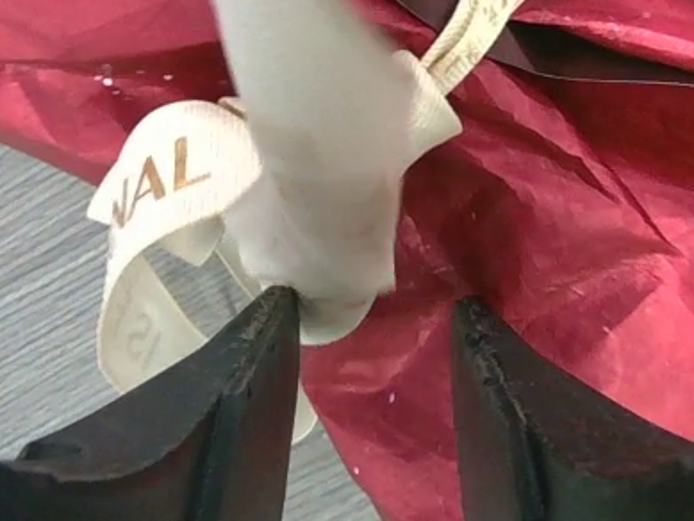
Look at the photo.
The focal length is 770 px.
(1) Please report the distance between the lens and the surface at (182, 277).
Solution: about 7.5 inches
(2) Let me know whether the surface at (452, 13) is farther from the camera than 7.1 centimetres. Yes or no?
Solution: yes
